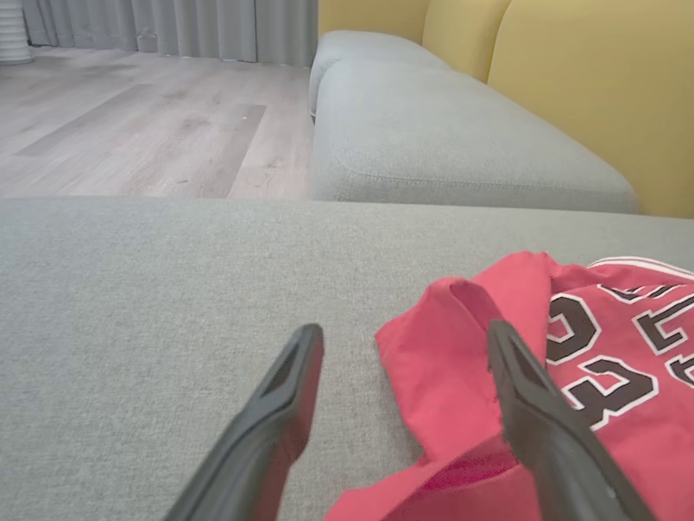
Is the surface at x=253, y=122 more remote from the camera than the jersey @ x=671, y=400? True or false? true
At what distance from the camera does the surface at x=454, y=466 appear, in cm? 16.4 cm
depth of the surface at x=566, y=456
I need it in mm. 62 mm
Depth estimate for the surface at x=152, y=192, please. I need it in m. 1.335 m
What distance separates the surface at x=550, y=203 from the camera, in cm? 66.9 cm
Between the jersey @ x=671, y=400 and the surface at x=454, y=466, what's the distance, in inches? 4.9 in
